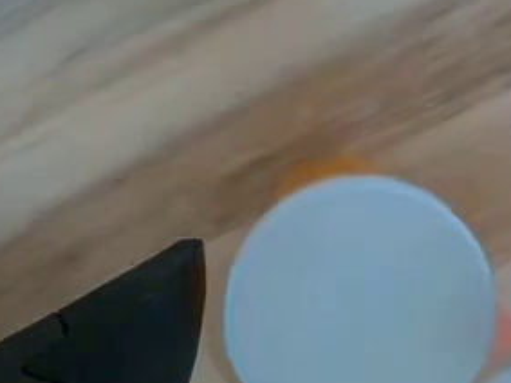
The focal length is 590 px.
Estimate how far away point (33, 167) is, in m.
0.155
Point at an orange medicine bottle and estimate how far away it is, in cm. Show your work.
Position in the image: (358, 306)
Edge pixels: (246, 238), (470, 381)
Size in the image = sqrt((470 - 246)**2 + (381 - 238)**2) = 266 px
Actual size ~ 4.3 cm
Distance = focal length * actual size / size in the image = 590 * 4.3 / 266 = 9.5 cm
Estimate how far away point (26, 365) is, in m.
0.061
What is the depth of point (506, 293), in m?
0.164
